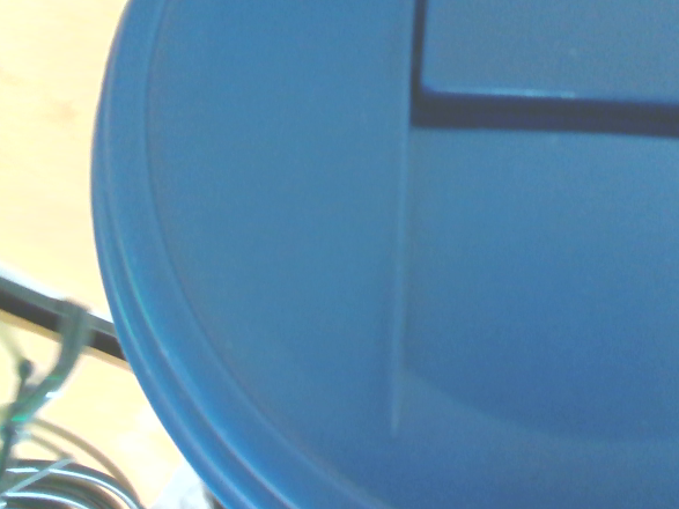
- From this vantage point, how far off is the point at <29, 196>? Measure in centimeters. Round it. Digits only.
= 37
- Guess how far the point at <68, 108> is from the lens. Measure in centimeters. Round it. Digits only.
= 35
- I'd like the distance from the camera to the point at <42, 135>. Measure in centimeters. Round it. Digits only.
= 35
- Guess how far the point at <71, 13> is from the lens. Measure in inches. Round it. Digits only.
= 13
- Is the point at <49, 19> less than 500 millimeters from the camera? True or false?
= true
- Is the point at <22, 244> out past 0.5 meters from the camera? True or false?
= false
